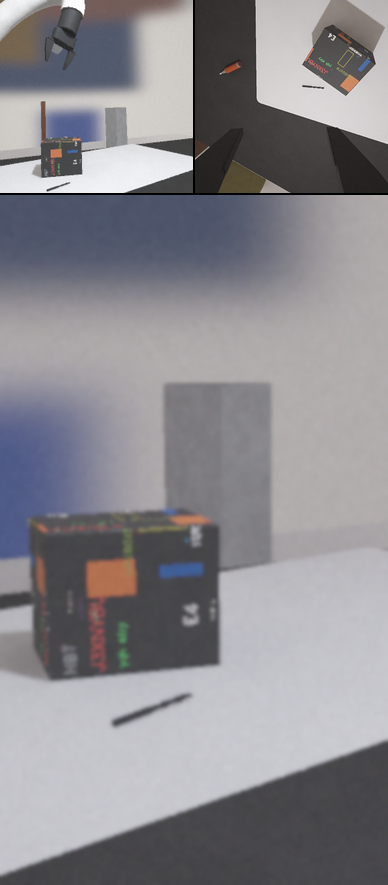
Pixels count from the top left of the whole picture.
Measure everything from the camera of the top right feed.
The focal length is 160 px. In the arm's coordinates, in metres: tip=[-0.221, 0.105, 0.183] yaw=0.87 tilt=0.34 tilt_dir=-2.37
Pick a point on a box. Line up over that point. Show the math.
Box: at (339, 60)
Going straight down, the gripper lands at: (334, 54)
Error right in the image ≈ 0.010 m
Error up in the image ≈ -0.009 m
Image right, in the arm's axes = (cos(yaw), sin(yaw)) = (cos(0.87), sin(0.87)) = (0.645, 0.764)
Image up, in the arm's axes = (-sin(yaw), cos(yaw)) = (-0.764, 0.645)
Move = error right * image right + error up * image up = 0.010 * (0.645, 0.764) + (-0.009) * (-0.764, 0.645) = (0.013, 0.002) m
Target = tip + move = (-0.221, 0.105) + (0.013, 0.002) = (-0.208, 0.107) m
Distance to move = sqrt(0.013^2 + 0.002^2) = 0.013 m
Already lined up (within 0.02 m)? 0.013 < 0.02, so yes
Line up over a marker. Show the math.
Marker: at (232, 68)
Going straight down, the gripper lands at: (334, 54)
Error right in the image ≈ -0.301 m
Error up in the image ≈ -0.076 m
Image right, in the arm's axes = (cos(yaw), sin(yaw)) = (cos(0.87), sin(0.87)) = (0.645, 0.764)
Image up, in the arm's axes = (-sin(yaw), cos(yaw)) = (-0.764, 0.645)
Move = error right * image right + error up * image up = -0.301 * (0.645, 0.764) + (-0.076) * (-0.764, 0.645) = (-0.136, -0.279) m
Target = tip + move = (-0.221, 0.105) + (-0.136, -0.279) = (-0.357, -0.174) m
Distance to move = sqrt((-0.136)^2 + (-0.279)^2) = 0.310 m
Already lined up (within 0.02 m)? 0.310 >= 0.02, so no
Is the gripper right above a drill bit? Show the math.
Drill bit: at (311, 87)
Going straight down, the gripper lands at: (334, 54)
Error right in the image ≈ -0.063 m
Error up in the image ≈ -0.108 m
Image right, in the arm's axes = (cos(yaw), sin(yaw)) = (cos(0.87), sin(0.87)) = (0.645, 0.764)
Image up, in the arm's axes = (-sin(yaw), cos(yaw)) = (-0.764, 0.645)
Move = error right * image right + error up * image up = -0.063 * (0.645, 0.764) + (-0.108) * (-0.764, 0.645) = (0.042, -0.118) m
Target = tip + move = (-0.221, 0.105) + (0.042, -0.118) = (-0.179, -0.013) m
Distance to move = sqrt(0.042^2 + (-0.118)^2) = 0.125 m
Lined up (within 0.02 m)? 0.125 >= 0.02, so no
